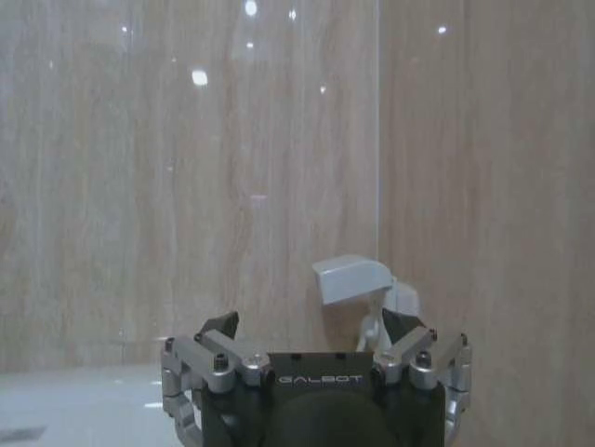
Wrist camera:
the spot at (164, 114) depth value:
541 millimetres
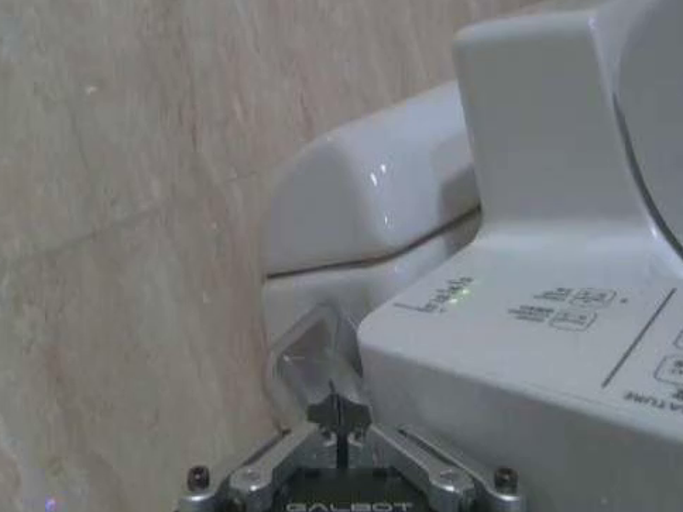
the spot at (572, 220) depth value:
225 millimetres
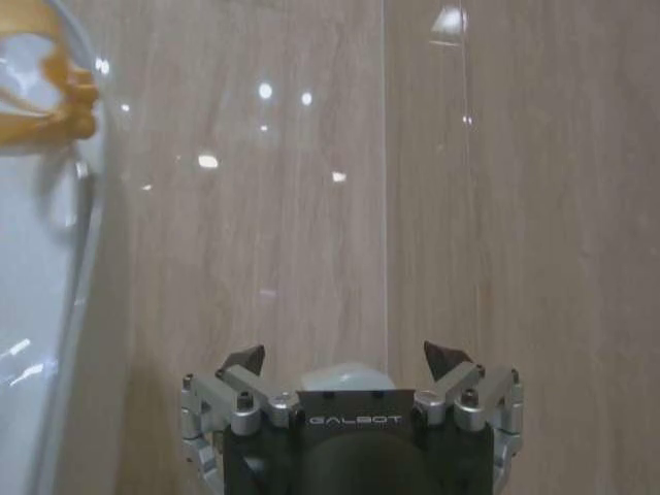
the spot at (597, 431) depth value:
217 millimetres
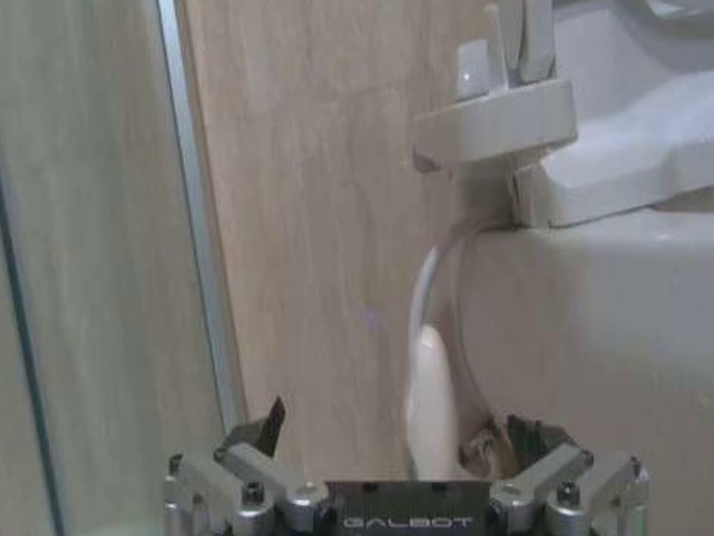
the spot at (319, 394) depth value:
677 millimetres
